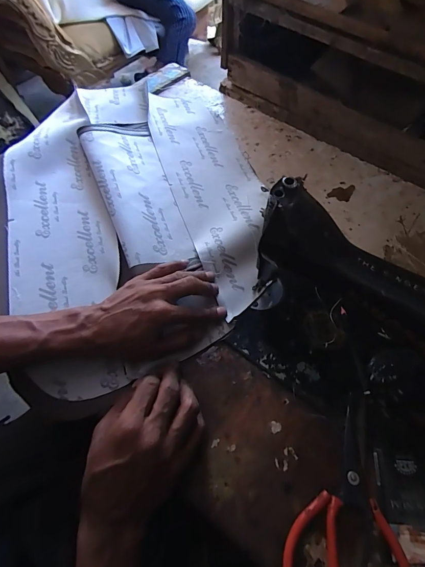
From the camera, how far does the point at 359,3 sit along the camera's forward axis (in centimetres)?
47.4

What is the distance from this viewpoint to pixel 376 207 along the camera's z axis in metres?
0.506

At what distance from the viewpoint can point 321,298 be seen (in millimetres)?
437

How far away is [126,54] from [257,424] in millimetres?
1776

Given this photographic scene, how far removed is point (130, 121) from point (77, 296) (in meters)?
0.362

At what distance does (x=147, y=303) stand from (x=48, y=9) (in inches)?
61.67

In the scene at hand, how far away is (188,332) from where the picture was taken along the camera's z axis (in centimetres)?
40.2

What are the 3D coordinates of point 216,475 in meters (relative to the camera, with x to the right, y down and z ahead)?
(0.008, 0.199, 0.351)

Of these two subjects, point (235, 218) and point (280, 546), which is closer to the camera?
point (280, 546)

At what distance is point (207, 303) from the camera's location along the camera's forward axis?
439 millimetres

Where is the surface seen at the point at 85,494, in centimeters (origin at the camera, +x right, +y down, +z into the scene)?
(-11.1, 18.9, 32.0)

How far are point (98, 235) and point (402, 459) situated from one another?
0.477 m

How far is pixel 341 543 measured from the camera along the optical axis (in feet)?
1.026

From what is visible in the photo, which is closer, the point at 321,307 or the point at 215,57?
the point at 321,307

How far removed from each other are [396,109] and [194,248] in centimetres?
47.8

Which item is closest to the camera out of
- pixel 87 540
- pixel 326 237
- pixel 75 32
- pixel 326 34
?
pixel 326 237

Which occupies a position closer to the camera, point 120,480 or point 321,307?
point 120,480

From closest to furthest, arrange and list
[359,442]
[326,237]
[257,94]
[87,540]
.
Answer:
[326,237] < [87,540] < [359,442] < [257,94]

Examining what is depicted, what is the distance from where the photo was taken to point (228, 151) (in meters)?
0.574

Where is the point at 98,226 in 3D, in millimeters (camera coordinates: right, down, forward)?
(-166, -87, 505)

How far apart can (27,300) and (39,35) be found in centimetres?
137.4

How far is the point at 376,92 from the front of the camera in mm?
569

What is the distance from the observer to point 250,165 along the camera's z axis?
1.833 feet
